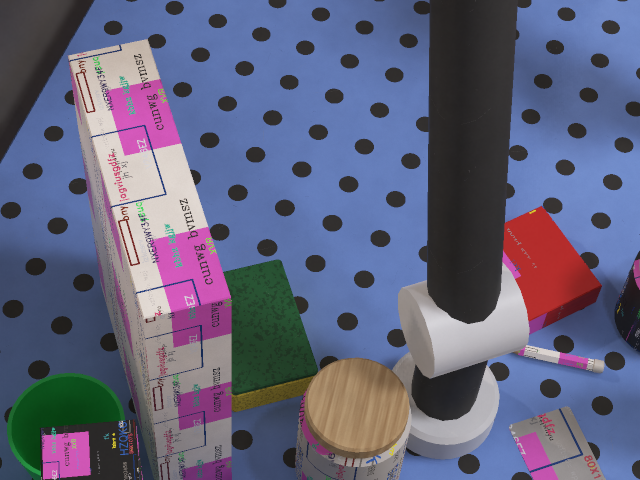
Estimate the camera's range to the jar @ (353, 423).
~1078 millimeters.
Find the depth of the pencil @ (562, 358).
~1234 millimeters.
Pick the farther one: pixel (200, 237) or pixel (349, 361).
Pixel (349, 361).
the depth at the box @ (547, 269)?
~1257 millimeters.
